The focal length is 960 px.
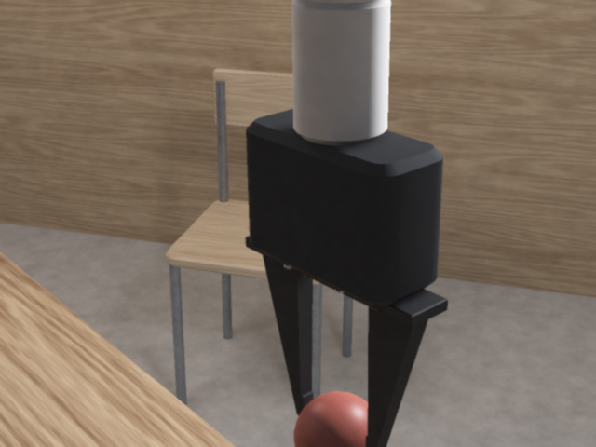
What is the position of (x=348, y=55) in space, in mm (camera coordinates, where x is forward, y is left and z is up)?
(384, -20, 67)

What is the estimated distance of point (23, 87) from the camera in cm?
353.1

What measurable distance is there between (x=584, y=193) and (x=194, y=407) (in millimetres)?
1439

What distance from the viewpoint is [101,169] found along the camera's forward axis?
3.58 m

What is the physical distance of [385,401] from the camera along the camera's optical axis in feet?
1.44

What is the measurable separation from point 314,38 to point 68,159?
3.33m

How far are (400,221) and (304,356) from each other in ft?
0.40

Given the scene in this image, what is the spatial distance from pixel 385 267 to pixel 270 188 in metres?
0.07

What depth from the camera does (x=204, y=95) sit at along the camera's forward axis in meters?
3.35

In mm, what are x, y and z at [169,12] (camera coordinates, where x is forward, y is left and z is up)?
(3262, 436, 718)

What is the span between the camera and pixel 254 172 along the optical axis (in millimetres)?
437

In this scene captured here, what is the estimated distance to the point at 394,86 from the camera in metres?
3.15

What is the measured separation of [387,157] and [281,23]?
2.86 meters

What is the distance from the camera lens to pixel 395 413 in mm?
445

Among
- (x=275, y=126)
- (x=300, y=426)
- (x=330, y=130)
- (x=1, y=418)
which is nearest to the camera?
(x=330, y=130)

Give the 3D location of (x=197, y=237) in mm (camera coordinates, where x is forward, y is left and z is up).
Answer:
(2565, 268, -36)

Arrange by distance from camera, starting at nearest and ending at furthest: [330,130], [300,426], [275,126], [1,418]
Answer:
1. [330,130]
2. [275,126]
3. [300,426]
4. [1,418]

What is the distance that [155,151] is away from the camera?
348.4 cm

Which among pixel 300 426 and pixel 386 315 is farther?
pixel 300 426

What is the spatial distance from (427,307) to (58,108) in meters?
3.29

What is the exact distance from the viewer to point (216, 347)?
9.607 feet

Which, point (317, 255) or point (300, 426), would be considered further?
point (300, 426)

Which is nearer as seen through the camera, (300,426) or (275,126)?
(275,126)
